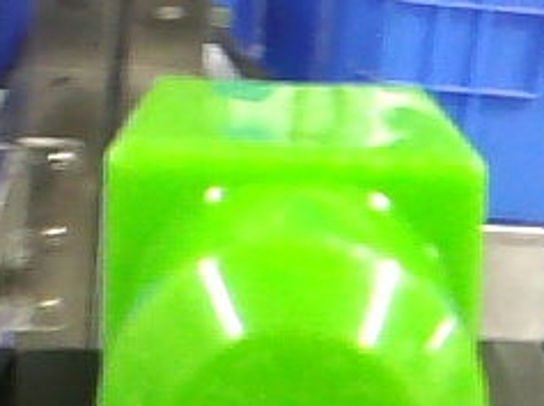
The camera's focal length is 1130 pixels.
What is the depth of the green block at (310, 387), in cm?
8.7
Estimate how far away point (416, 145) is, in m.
0.096
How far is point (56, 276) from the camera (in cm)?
73.1
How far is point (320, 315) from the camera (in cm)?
7.9
